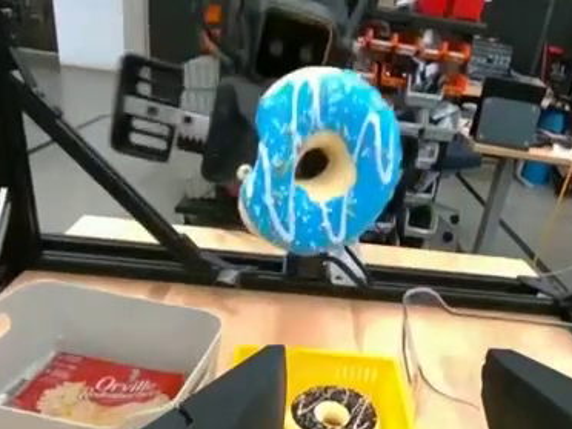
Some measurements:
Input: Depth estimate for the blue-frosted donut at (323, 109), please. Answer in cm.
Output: The camera is 17.7 centimeters from the blue-frosted donut at (323, 109).
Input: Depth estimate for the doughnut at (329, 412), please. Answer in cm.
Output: The camera is 39.7 centimeters from the doughnut at (329, 412).
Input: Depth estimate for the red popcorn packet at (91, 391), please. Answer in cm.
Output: The camera is 43.6 centimeters from the red popcorn packet at (91, 391).
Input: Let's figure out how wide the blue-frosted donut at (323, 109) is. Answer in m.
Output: About 0.056 meters across.
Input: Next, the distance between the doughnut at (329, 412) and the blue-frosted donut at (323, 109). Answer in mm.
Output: Roughly 277 millimeters.
